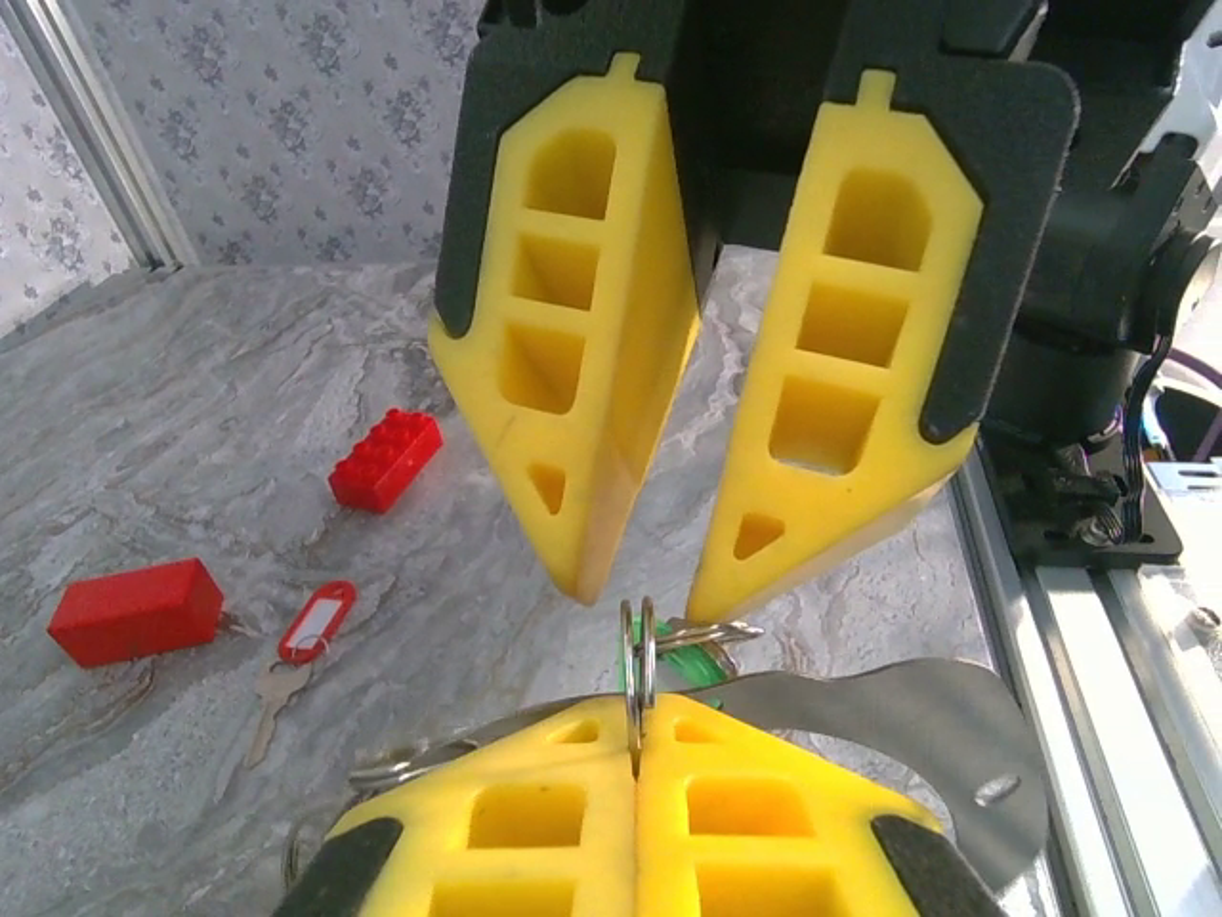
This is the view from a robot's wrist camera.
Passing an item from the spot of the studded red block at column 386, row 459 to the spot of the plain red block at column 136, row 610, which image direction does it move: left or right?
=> left
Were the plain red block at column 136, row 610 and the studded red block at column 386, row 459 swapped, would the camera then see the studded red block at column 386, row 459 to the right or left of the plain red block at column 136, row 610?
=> left
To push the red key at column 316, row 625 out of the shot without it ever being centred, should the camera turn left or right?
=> right
